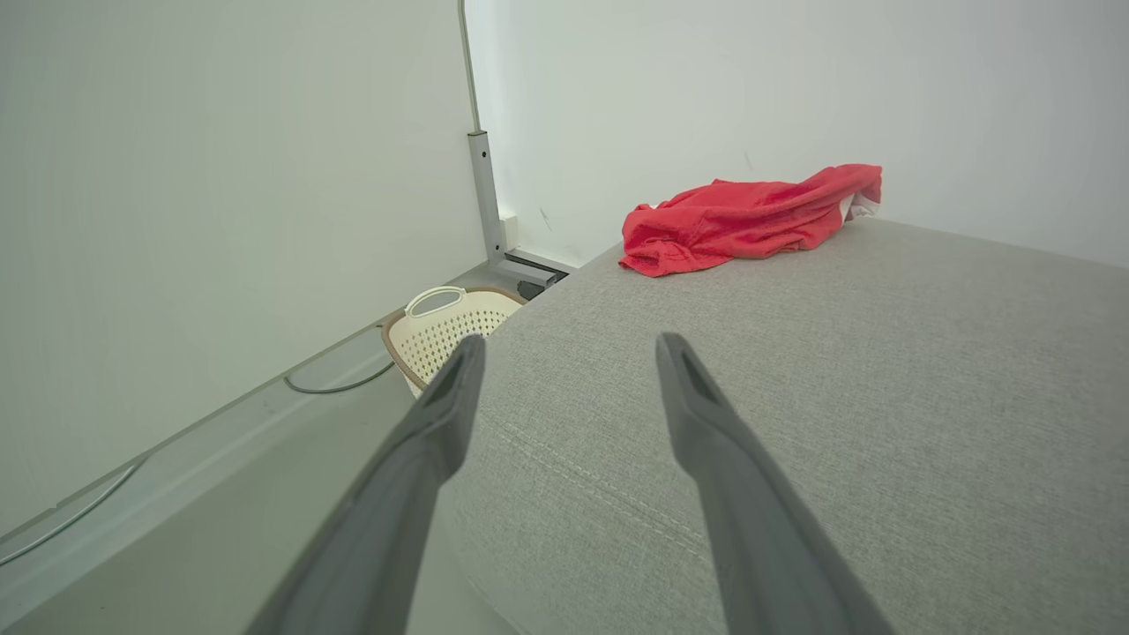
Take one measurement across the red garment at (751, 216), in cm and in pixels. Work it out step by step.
Real size: about 25.6 cm
Endpoints: (625, 239), (879, 194)
Size in pixels = sqrt((879 - 625)^2 + (239 - 194)^2) = 258 px
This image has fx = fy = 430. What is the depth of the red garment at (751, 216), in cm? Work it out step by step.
Depth = focal length * real size / size in pixels = 430 * 25.6 / 258 = 42.7 cm
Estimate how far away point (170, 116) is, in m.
0.51
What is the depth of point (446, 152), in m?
0.86
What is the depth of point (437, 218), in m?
0.89
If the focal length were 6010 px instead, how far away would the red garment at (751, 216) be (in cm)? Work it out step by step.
Depth = focal length * real size / size in pixels = 6010 * 25.6 / 258 = 596.3 cm
